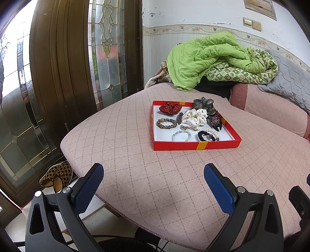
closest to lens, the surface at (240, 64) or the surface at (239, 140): surface at (239, 140)
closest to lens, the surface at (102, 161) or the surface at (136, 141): surface at (102, 161)
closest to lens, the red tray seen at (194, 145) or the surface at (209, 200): surface at (209, 200)
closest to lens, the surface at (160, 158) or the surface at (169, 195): surface at (169, 195)
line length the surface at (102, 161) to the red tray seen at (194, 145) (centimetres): 23
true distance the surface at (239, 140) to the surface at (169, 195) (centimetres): 25
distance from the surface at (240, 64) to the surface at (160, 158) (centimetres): 77
